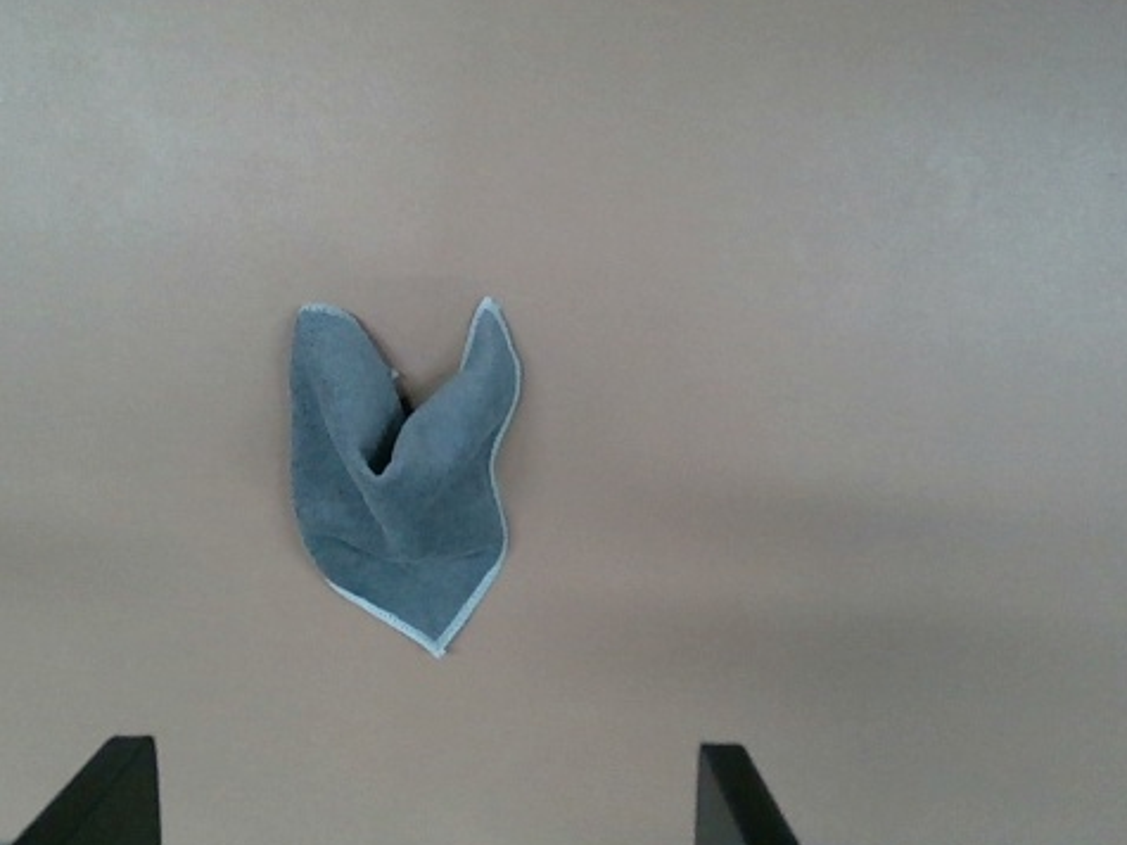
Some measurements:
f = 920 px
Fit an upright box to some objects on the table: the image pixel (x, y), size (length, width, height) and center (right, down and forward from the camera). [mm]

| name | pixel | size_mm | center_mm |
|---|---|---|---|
| blue cloth | [399, 509] | [207, 129, 91] | [-92, 42, 510] |

